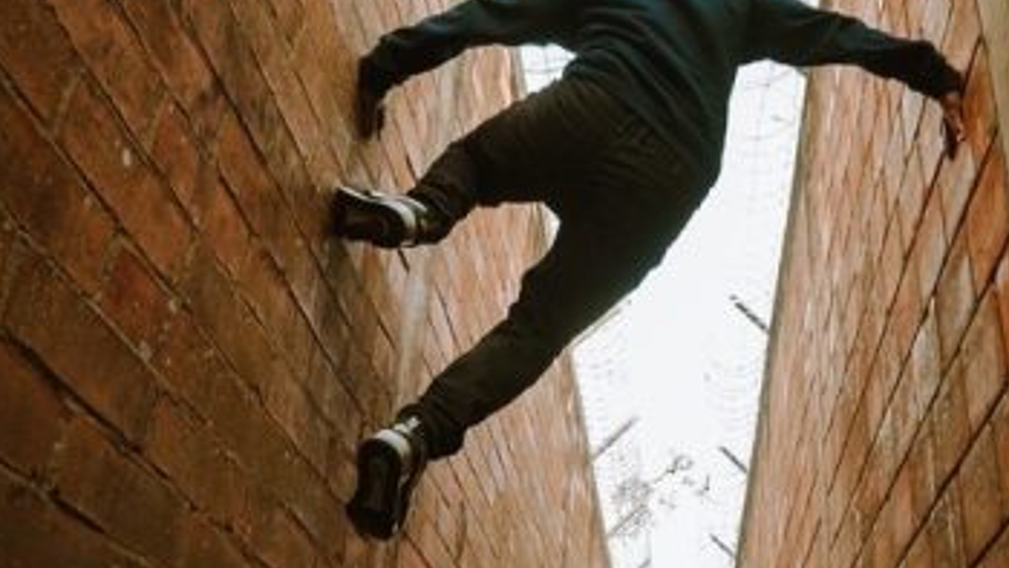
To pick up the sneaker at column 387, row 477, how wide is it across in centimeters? About 11 cm
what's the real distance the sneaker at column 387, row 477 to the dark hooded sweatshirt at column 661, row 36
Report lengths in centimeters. About 112 cm
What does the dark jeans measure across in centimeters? About 50 cm
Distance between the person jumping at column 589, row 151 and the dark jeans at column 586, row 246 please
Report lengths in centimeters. About 22 cm
